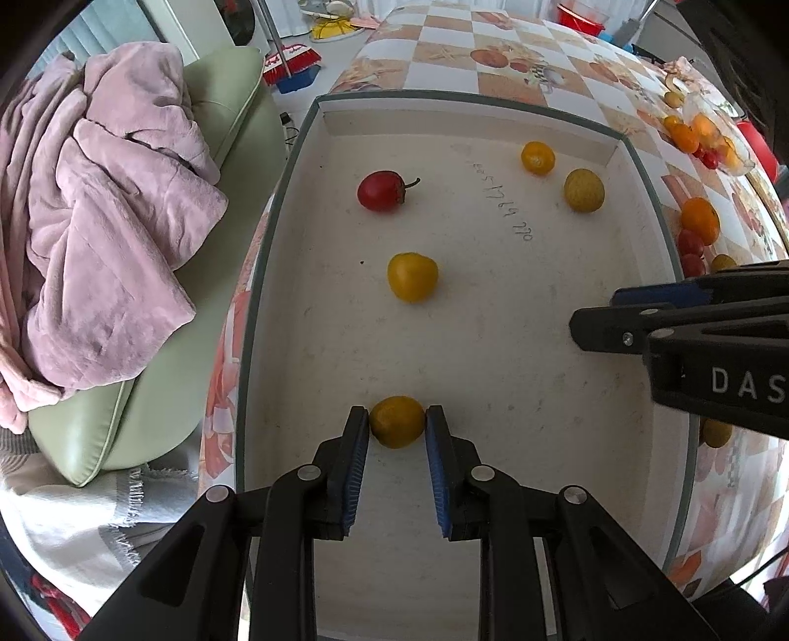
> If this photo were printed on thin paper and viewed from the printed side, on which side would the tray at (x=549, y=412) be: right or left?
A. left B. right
B. right
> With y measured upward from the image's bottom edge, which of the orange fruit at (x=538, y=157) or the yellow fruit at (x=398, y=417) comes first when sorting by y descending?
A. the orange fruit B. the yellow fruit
A. the orange fruit
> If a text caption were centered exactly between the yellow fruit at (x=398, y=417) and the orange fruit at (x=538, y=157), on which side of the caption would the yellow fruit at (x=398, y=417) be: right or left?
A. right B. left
B. left
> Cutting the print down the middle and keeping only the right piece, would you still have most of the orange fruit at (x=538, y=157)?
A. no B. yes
B. yes
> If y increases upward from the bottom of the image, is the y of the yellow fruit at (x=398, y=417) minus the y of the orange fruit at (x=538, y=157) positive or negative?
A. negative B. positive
A. negative
